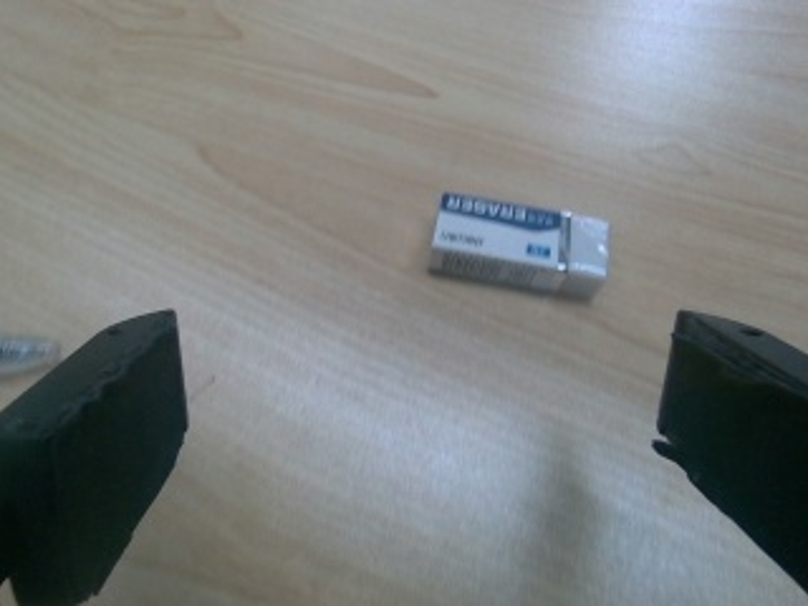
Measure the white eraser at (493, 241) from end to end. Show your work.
Physical span ≈ 4.3 cm
Opposite edges: (432, 230), (606, 263)
Span in pixels = √((606 - 432)² + (263 - 230)²) = 177 px
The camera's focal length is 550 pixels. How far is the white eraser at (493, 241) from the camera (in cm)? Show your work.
Distance = focal length · physical span / span in pixels = 550 · 4.3 / 177 = 13.4 cm
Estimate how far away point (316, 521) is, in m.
0.12
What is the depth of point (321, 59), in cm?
18.3
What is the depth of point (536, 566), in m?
0.11
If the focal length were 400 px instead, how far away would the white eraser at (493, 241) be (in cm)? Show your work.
Distance = focal length · physical span / span in pixels = 400 · 4.3 / 177 = 9.7 cm
